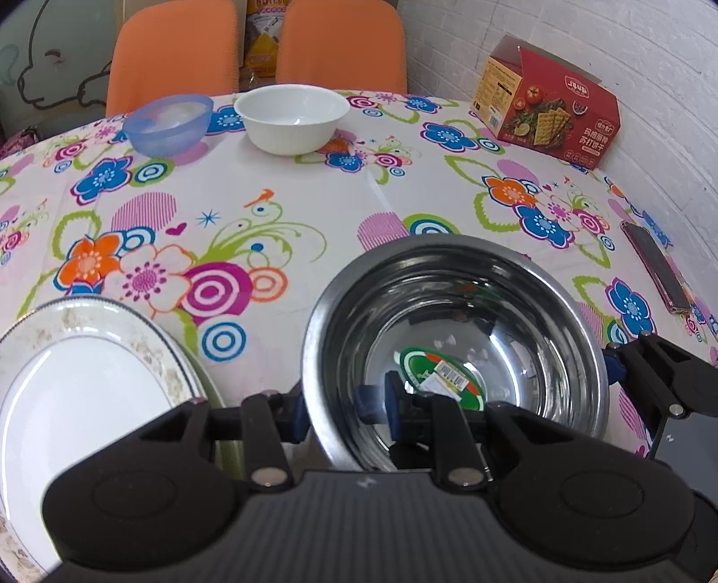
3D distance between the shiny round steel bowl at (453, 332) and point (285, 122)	300 millimetres.
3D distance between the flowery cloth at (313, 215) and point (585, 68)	621 millimetres.
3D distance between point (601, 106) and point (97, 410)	690 millimetres.
